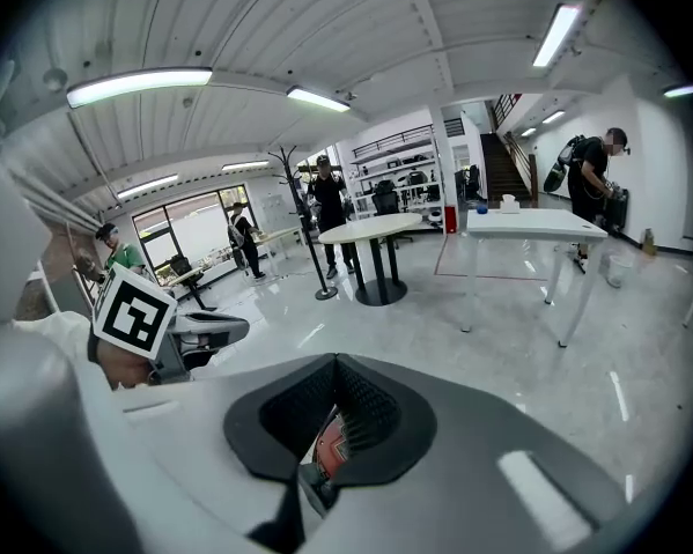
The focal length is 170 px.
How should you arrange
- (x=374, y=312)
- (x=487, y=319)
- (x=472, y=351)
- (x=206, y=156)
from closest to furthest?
(x=472, y=351) → (x=487, y=319) → (x=374, y=312) → (x=206, y=156)

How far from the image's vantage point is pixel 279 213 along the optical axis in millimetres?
4761

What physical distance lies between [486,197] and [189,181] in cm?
765.4

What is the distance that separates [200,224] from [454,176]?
602.2 cm

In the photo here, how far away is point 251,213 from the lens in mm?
4617

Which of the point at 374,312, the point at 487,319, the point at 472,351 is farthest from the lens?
the point at 374,312

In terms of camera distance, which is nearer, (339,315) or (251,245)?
(339,315)

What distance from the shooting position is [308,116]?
7.668ft

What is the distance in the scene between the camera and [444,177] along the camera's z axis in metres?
2.700

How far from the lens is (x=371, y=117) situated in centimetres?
275.7

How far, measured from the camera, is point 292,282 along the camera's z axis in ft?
8.326

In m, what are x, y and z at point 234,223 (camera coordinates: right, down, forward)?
(-1.865, -0.889, 2.537)

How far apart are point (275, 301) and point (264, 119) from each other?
2839mm

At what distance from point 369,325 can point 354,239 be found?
0.666m

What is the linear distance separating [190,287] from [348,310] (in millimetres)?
2579

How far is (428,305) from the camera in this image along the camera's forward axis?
1344 mm

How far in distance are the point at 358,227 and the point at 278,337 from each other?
1.198m

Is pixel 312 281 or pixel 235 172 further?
pixel 235 172

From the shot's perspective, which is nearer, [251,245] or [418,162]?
[418,162]

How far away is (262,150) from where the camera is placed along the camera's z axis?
2956mm

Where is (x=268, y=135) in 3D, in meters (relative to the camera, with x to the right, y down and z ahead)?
(-1.468, -2.715, 2.632)

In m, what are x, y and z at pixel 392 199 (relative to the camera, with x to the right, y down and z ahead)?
(0.790, -1.314, 2.780)

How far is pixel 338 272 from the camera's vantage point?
2.451 m
